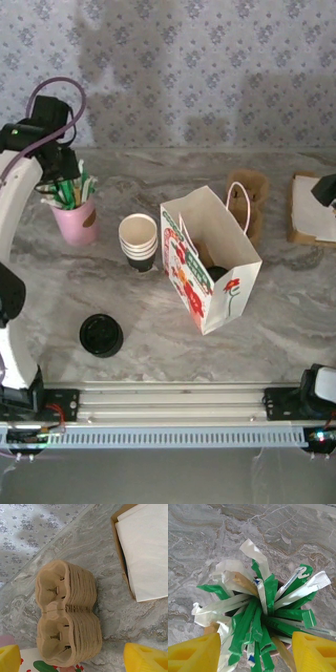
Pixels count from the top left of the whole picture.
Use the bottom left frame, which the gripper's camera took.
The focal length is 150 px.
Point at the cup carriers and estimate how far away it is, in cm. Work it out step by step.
Location: (68, 613)
Endpoints: (67, 562), (69, 666)
Apparent span = √((69 - 67)² + (666 - 562)²) = 104 px
Physical span ≈ 19.6 cm
Distance from the camera = focal length × physical span / apparent span = 150 × 19.6 / 104 = 28.3 cm
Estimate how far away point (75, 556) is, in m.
0.47
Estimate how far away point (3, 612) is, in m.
0.72
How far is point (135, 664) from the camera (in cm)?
7.8
